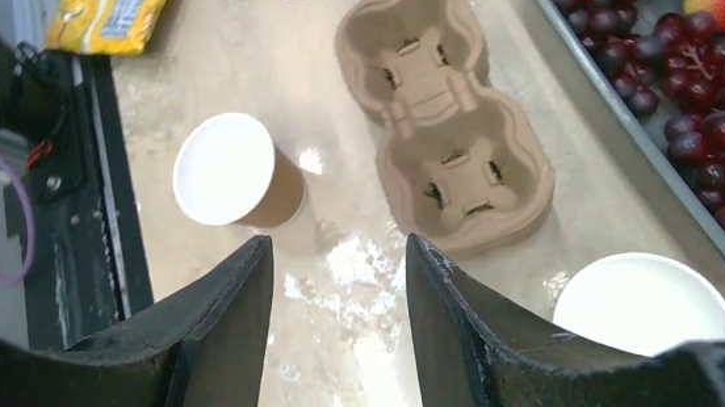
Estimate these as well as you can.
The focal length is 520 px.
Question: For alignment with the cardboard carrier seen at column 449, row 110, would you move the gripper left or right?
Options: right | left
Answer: right

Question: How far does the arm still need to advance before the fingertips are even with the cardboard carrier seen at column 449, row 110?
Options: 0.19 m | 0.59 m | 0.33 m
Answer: 0.19 m

